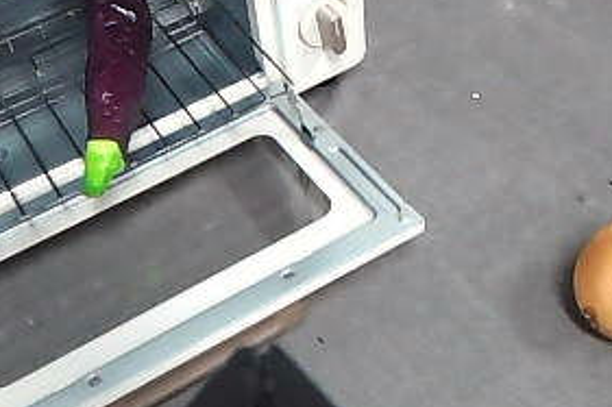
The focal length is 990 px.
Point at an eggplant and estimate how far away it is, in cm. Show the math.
Location: (116, 72)
Edge pixels: (87, 85), (145, 86)
Size in the image = √((145 − 87)² + (86 − 85)²) = 58 px
True size ≈ 3.6 cm
Depth = focal length × true size ÷ size in the image = 990 × 3.6 ÷ 58 = 61.4 cm
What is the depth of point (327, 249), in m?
0.560
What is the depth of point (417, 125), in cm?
68.0
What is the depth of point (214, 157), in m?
0.684
